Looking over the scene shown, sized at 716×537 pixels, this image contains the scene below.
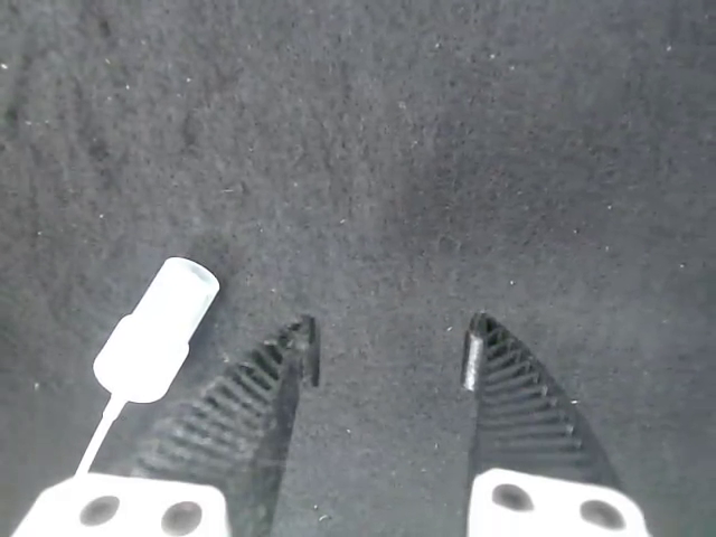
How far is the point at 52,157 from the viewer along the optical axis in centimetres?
14.7

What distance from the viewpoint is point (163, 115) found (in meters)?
0.141

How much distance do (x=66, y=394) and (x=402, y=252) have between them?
12.4 centimetres

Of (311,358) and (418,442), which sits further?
(418,442)

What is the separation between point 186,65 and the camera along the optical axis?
5.35 inches

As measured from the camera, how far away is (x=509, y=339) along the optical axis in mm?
111

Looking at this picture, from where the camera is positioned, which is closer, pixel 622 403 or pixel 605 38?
pixel 605 38

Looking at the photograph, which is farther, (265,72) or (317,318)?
(317,318)

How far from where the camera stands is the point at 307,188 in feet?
0.471

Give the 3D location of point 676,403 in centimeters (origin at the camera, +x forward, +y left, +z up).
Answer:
(15.5, -9.9, -4.3)

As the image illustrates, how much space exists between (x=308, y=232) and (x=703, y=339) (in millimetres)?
119

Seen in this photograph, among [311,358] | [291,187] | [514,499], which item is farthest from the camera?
[291,187]

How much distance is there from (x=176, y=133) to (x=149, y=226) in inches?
1.15

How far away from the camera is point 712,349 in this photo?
0.148 metres

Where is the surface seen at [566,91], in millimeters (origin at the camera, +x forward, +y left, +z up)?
(128, -54, 43)

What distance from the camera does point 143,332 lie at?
5.89 inches

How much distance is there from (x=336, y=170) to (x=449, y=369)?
0.070m

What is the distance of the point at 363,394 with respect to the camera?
0.163m

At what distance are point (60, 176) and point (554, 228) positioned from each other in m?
0.142

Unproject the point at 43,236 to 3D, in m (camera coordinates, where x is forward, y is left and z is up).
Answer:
(0.156, 0.094, 0.008)

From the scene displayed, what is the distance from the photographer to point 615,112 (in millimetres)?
129

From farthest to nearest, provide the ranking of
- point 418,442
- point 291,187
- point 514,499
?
point 418,442 > point 291,187 > point 514,499

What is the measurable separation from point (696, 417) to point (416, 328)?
90 millimetres
